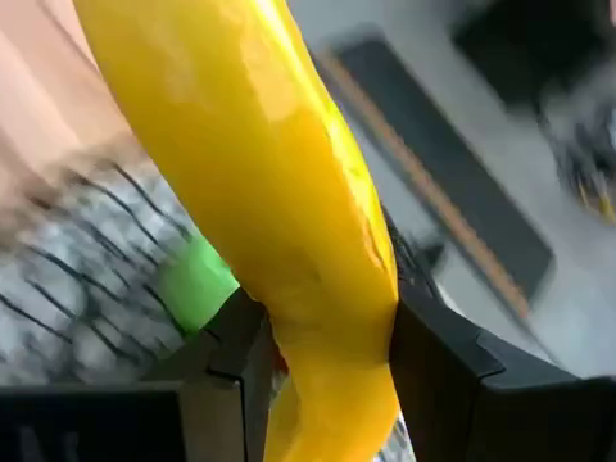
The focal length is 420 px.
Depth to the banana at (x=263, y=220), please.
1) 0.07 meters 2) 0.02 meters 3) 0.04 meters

1

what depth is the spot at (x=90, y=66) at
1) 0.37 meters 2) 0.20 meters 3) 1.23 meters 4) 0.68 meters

1

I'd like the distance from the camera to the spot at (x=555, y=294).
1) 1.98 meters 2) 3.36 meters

1

